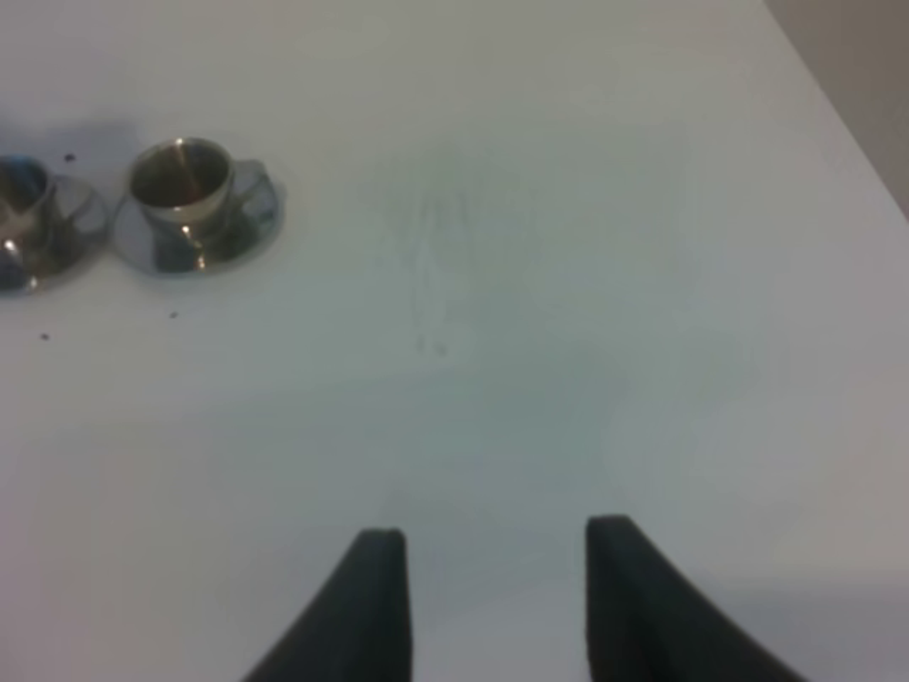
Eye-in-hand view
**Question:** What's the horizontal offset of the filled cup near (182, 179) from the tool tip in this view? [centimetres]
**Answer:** 15.5cm left, roughly.

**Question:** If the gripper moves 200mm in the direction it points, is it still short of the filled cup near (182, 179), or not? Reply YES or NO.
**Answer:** YES

